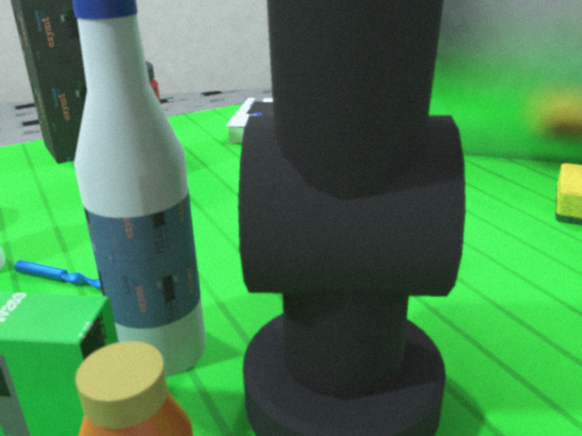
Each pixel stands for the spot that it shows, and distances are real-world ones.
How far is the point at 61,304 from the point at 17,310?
20mm

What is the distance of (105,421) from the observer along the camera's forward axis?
19.7 centimetres

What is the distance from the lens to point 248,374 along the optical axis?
31.8 centimetres

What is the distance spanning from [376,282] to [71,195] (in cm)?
43.8

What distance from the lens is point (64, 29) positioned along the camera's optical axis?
0.623 metres

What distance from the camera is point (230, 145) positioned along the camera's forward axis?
0.718 m

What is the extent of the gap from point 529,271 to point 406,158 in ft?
0.902

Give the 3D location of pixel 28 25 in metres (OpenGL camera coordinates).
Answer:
(-0.273, 0.200, -0.604)

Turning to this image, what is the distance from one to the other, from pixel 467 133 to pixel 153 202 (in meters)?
0.457

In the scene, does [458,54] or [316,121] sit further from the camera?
[458,54]

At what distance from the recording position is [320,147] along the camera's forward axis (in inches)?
8.99

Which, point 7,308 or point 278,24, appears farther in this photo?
point 7,308

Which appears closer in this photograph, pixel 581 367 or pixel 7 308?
pixel 7 308

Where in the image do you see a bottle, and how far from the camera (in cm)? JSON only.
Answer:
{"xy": [136, 192], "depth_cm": 30.4}

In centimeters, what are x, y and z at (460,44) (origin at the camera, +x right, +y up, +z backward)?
(18.2, 18.6, -62.2)

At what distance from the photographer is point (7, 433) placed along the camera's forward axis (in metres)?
0.291

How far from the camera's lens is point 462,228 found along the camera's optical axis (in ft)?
0.783

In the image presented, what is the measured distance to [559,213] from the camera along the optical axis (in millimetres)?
527
